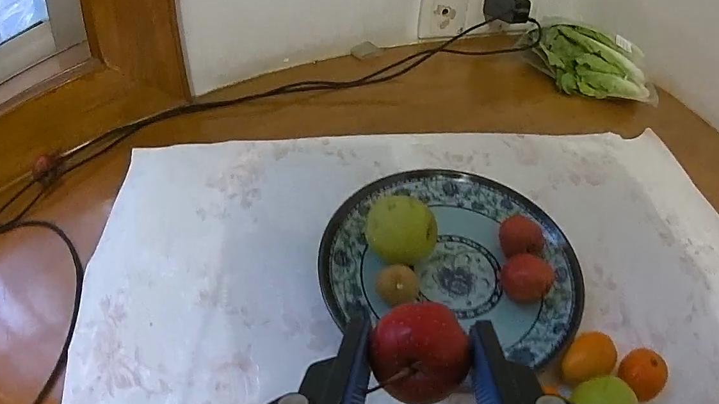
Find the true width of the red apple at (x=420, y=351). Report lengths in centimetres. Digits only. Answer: 2.8
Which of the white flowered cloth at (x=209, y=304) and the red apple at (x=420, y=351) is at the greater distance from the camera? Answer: white flowered cloth
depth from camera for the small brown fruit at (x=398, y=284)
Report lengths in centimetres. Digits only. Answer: 22.2
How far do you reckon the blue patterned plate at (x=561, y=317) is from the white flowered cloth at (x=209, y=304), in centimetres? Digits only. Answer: 22.5
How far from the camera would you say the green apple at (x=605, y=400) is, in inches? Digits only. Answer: 6.9
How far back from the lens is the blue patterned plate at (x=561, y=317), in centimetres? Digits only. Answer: 23.7
